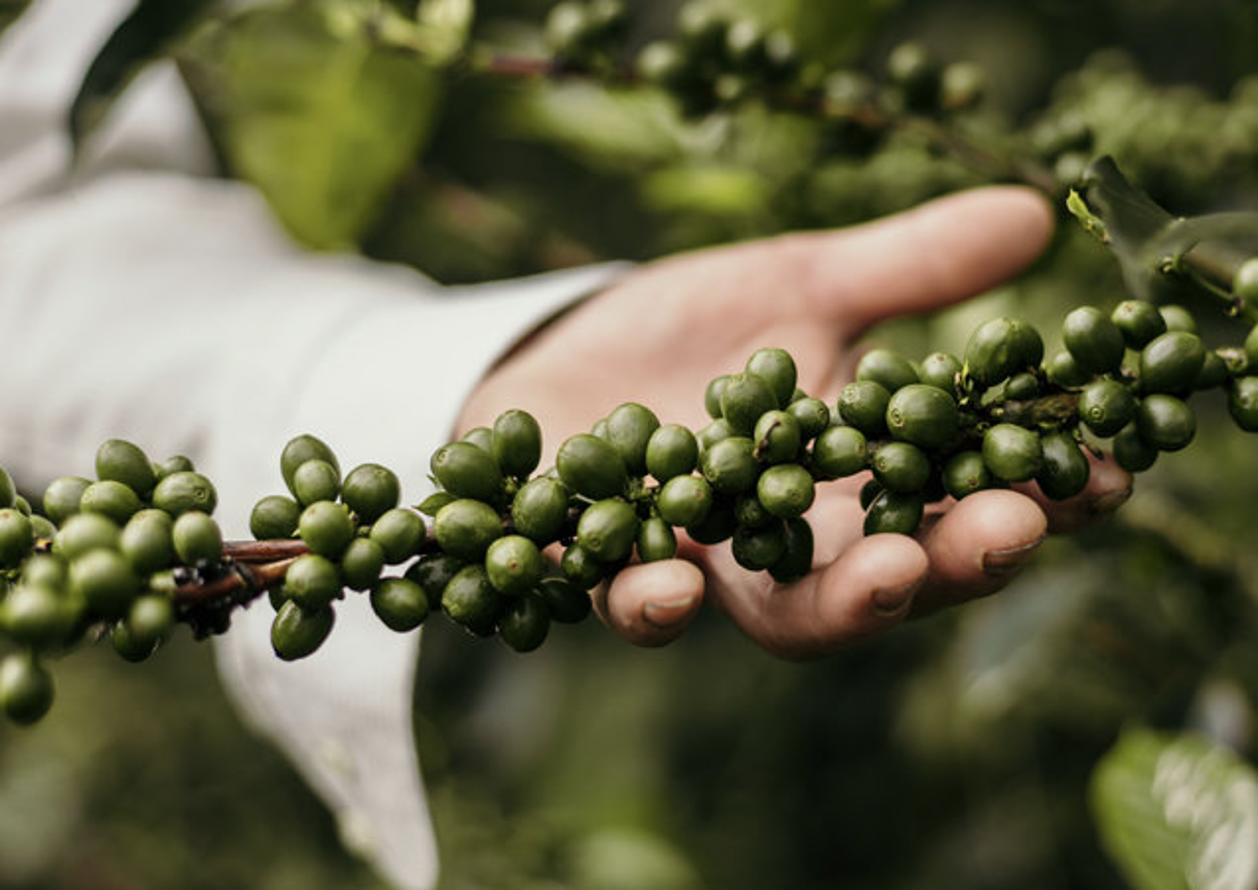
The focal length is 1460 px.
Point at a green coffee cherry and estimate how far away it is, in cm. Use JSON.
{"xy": [1002, 350], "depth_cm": 28.5}
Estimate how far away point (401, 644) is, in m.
0.376
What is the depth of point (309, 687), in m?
0.403
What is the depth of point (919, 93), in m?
0.394
